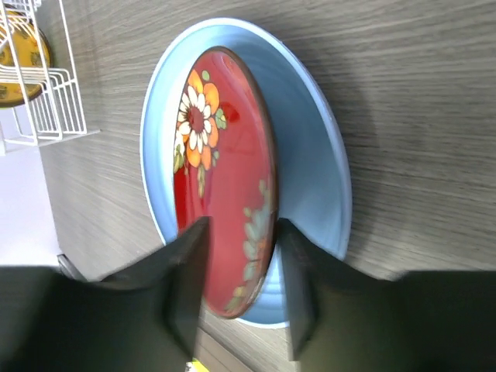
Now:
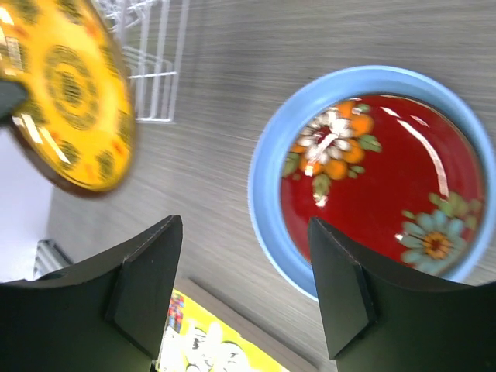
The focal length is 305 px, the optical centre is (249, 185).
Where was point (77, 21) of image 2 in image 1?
out of view
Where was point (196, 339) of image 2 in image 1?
hidden
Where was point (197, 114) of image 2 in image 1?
[113, 115]
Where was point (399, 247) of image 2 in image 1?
hidden
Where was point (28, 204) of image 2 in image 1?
[33, 226]
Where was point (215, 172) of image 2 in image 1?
[140, 176]
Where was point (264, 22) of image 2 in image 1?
out of view
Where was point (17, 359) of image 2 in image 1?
on the gripper
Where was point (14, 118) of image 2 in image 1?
out of view
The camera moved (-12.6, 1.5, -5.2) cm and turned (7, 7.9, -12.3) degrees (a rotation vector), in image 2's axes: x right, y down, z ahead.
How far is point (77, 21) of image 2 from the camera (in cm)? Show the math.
Same point in image 1: out of view, so can't triangulate
Depth by eye ≈ 17.7 cm
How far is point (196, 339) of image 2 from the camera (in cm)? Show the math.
Same point in image 1: hidden, so can't triangulate
Depth by eye ≈ 35.3 cm
